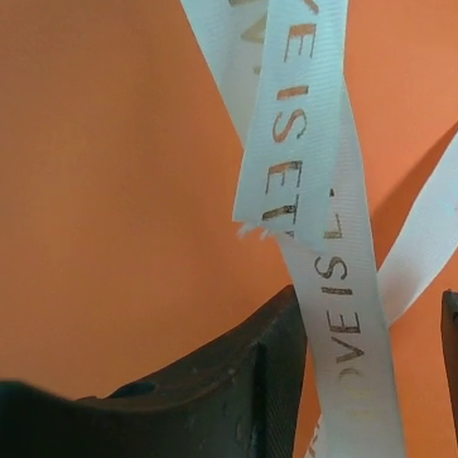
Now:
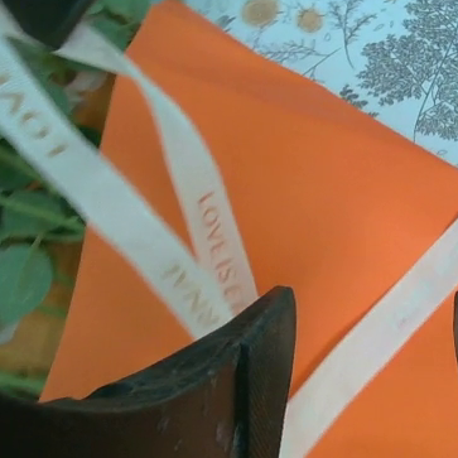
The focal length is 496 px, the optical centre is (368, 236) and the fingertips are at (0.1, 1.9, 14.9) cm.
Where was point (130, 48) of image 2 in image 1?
out of view
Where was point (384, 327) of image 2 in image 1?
[435, 211]
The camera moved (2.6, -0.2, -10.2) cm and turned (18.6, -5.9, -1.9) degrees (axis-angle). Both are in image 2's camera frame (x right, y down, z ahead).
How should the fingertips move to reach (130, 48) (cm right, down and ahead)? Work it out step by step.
Match in image 1: out of view, so can't triangulate
Depth by eye ~ 27.0 cm
Right of the camera ~ -13.1 cm
Down from the camera ~ -10.4 cm
From the fingertips = (right, down, depth) - fingertips = (-13.1, -10.4, 27.0) - (0.1, 1.9, 14.9) = (-13.2, -12.3, 12.1) cm
Would closing now pinch that exact spot? no
